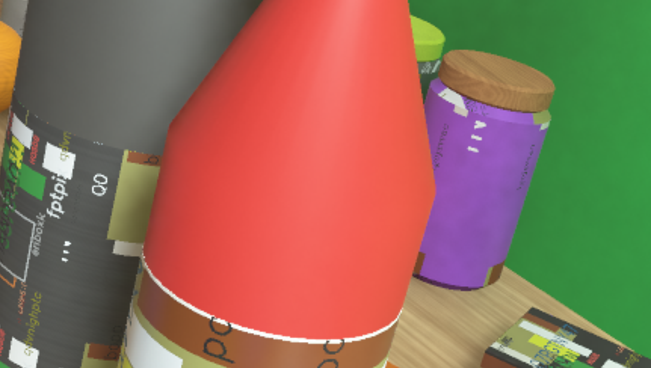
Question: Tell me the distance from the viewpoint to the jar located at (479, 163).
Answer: 701 millimetres

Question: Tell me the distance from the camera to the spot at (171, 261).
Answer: 324 millimetres

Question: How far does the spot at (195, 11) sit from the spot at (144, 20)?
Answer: 16 millimetres

